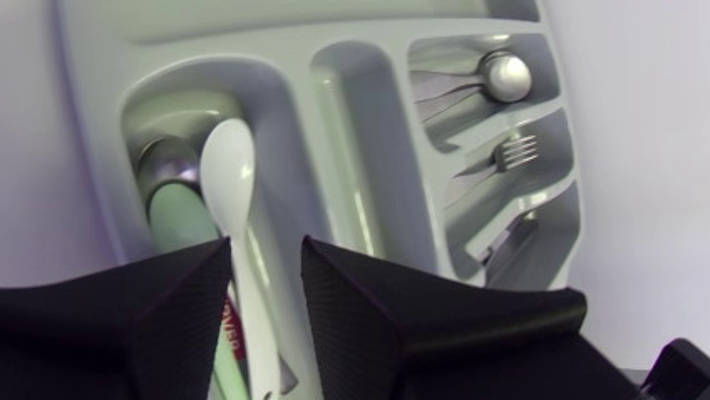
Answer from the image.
What is the depth value of the fork at (513, 153)? Answer in mm. Answer: 314 millimeters
What distance is the surface at (62, 67) from the camera at? Answer in mm. Answer: 101 millimeters
Estimate the distance that separates the green-handled spoon at (169, 191) and the surface at (298, 128). Answer in mm. Answer: 48 millimeters
Tell me which of the metal spoon at (504, 74) and the surface at (298, 128) is more distant from the lens. Answer: The metal spoon at (504, 74)
